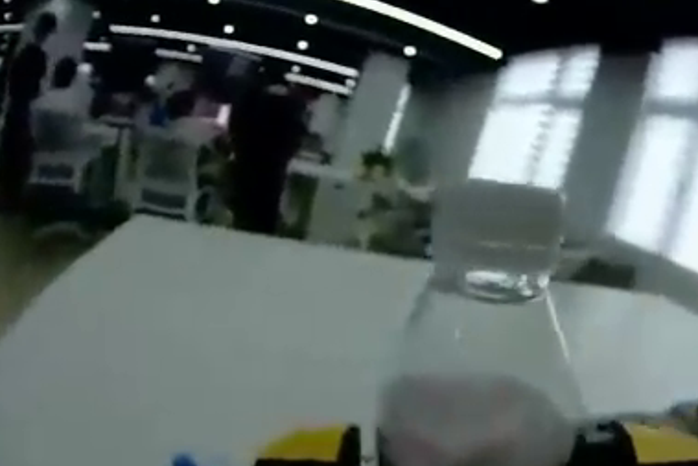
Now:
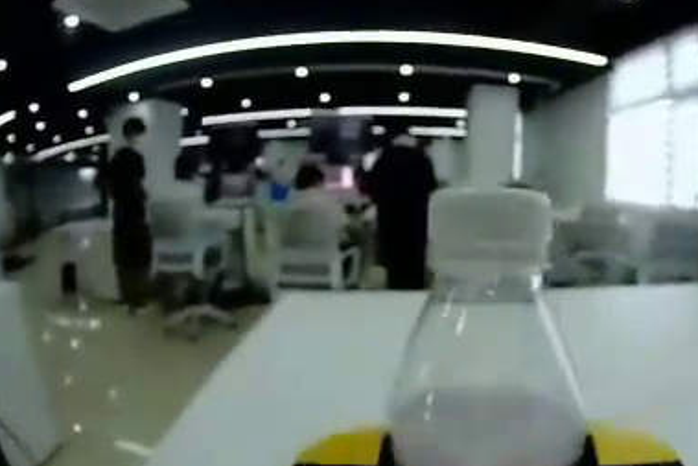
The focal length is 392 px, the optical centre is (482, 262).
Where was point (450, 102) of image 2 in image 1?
[345, 60]
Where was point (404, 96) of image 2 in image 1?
[302, 45]
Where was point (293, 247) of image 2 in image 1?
[159, 176]
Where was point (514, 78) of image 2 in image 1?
[410, 51]
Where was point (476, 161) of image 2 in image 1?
[354, 122]
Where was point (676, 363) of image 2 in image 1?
hidden
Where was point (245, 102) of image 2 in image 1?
[155, 17]
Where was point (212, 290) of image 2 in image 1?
[80, 207]
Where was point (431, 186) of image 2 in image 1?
[303, 138]
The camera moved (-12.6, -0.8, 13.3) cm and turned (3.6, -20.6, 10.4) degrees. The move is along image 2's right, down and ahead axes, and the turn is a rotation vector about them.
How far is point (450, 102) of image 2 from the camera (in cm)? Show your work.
In image 1: (345, 60)
Lens distortion: too large to triangulate
Estimated depth: about 549.6 cm
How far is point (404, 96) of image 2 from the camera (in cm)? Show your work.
In image 1: (302, 45)
Lens distortion: too large to triangulate
Estimated depth: about 530.1 cm
